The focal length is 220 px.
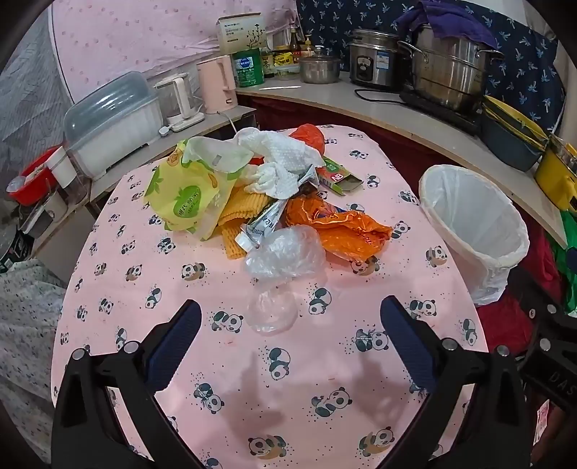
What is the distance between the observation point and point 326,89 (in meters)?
0.69

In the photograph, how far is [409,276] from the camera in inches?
9.31

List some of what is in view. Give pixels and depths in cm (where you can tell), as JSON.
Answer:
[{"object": "crumpled clear bag", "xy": [285, 254]}, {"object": "bench", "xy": [252, 397], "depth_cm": 17.0}, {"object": "silver tube", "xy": [261, 226], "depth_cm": 23.6}, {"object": "small clear plastic wrap", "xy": [272, 312]}]

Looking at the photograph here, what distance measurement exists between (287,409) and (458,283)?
0.802ft

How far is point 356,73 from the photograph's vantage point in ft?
2.24

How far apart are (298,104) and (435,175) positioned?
519mm

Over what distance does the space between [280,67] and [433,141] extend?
2.639 ft

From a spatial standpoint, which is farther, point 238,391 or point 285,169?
point 285,169

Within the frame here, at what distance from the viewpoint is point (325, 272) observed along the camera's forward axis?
0.26m

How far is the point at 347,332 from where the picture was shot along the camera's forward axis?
0.678 ft

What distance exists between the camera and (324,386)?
0.17 meters

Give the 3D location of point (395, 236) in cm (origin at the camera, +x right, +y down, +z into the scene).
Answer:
(14.3, 0.4, 27.5)

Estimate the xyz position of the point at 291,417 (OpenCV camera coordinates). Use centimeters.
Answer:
(0.2, 17.0, 15.4)

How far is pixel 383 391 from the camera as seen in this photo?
159 mm

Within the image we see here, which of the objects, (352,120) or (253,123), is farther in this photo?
(253,123)

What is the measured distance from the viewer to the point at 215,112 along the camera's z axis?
0.79 m

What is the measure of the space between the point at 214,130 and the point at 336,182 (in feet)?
1.88

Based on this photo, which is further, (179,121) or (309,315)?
(179,121)
